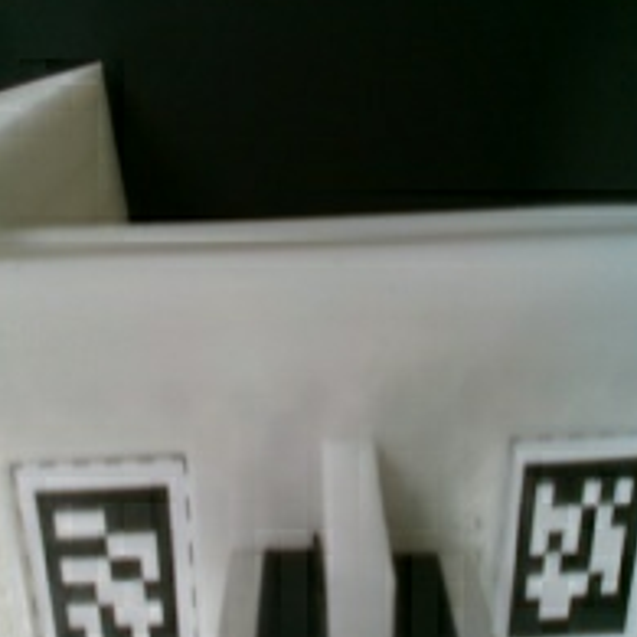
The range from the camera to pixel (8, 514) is 4.2 inches.
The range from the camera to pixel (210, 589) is 4.4 inches.
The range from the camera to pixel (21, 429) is 4.0 inches.
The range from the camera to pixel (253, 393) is 4.0 inches.
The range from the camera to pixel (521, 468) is 4.2 inches.
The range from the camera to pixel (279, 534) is 4.3 inches.
